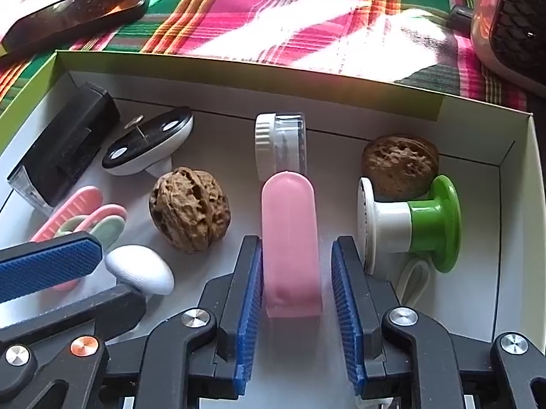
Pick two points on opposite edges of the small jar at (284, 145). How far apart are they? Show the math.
Real size ~ 1.8 cm
Opposite edges: (255, 148), (305, 144)
Size in the image = sqrt((305 - 255)**2 + (148 - 144)**2) = 50 px
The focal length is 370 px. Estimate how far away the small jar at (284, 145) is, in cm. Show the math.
Depth = focal length * real size / size in the image = 370 * 1.8 / 50 = 13.3 cm
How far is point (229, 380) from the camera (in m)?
0.064
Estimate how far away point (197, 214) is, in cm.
12.2
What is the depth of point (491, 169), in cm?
14.6
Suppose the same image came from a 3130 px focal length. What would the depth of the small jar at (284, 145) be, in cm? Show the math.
Depth = focal length * real size / size in the image = 3130 * 1.8 / 50 = 112.7 cm
